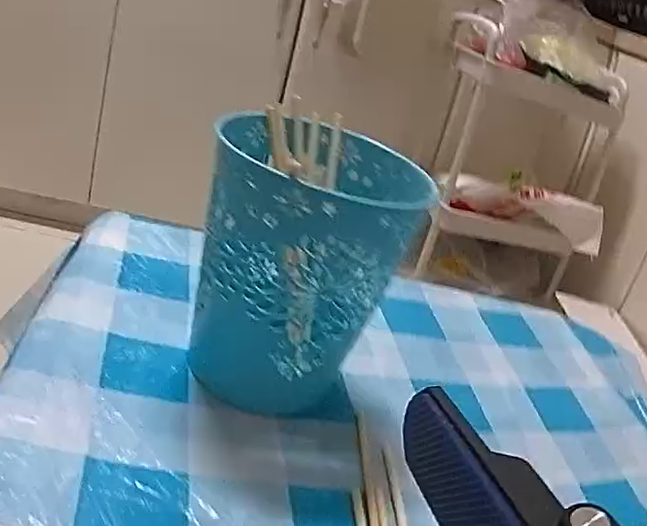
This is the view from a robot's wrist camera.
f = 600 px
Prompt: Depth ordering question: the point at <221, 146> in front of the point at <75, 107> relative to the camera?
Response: Yes.

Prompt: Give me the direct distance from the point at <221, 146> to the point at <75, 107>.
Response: Best guess: 102 centimeters.

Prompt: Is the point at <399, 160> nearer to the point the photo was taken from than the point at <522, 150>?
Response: Yes.

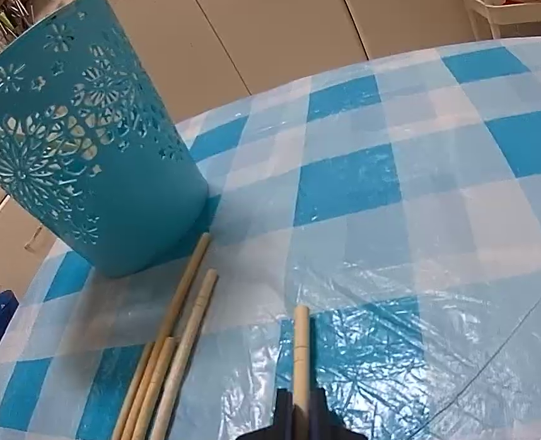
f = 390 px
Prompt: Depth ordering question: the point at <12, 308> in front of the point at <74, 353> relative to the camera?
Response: No.

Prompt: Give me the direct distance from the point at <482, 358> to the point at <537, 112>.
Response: Best guess: 16 centimeters.

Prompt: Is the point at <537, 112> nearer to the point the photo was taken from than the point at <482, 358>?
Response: No.

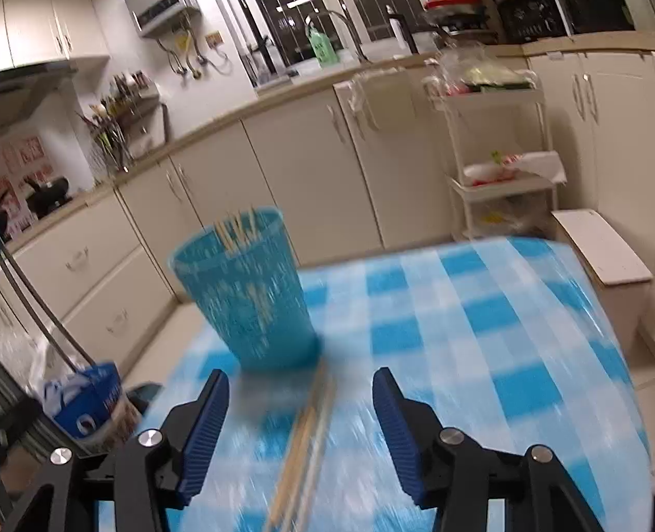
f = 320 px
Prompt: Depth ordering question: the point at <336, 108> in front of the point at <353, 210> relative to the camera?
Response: Yes.

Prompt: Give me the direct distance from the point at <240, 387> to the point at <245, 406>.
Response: Best guess: 3 centimeters.

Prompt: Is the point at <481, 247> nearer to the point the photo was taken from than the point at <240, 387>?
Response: No.

